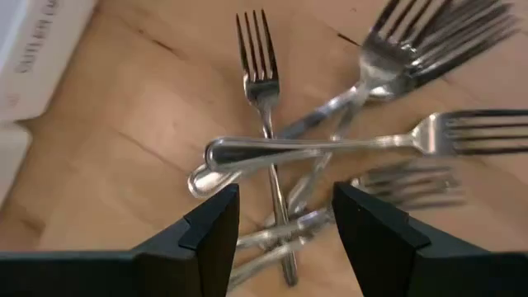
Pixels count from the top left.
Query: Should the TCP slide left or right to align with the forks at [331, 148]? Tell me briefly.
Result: The lateral correction needed for the forks at [331, 148] is to the right.
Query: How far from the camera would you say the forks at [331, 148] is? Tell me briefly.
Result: The depth of the forks at [331, 148] is 0.158 m.
